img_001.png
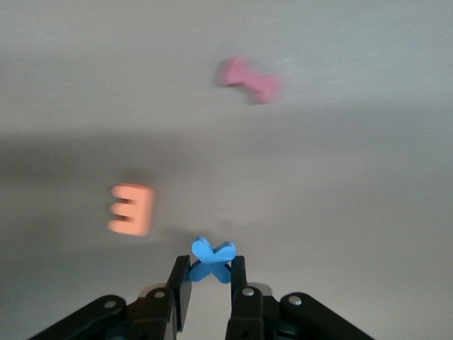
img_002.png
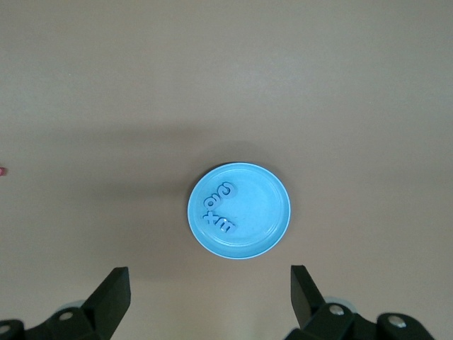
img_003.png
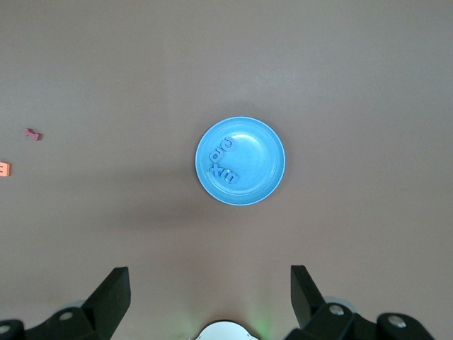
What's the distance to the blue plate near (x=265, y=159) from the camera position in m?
0.620 m
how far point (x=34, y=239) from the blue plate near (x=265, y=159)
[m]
0.592 m
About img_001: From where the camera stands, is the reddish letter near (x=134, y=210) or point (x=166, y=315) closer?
point (x=166, y=315)
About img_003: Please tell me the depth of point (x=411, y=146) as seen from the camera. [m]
0.618 m
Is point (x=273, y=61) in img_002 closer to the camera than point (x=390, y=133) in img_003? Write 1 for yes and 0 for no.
1
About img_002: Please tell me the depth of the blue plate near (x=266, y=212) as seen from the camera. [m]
0.547 m
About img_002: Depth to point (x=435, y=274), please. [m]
0.593 m
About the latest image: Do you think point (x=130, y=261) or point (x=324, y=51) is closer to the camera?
point (x=324, y=51)
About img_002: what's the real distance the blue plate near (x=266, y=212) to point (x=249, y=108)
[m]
0.204 m
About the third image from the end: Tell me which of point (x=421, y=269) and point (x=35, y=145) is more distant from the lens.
point (x=421, y=269)
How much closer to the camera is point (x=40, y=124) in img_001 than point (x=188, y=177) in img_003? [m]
0.470 m
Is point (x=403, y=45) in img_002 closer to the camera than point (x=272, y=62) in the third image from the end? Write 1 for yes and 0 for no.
0
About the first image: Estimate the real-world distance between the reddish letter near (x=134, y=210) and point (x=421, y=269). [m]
0.223 m
